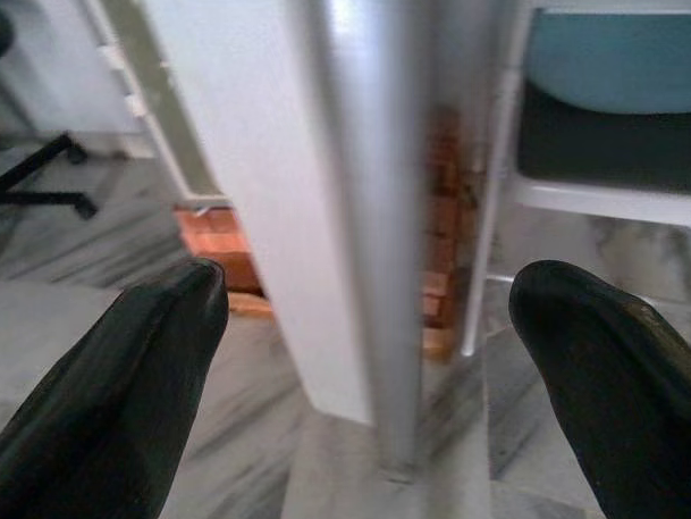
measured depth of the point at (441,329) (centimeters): 82
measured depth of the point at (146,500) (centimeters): 7
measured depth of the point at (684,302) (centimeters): 85
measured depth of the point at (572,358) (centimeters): 8
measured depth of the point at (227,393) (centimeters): 86
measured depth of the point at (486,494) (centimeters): 71
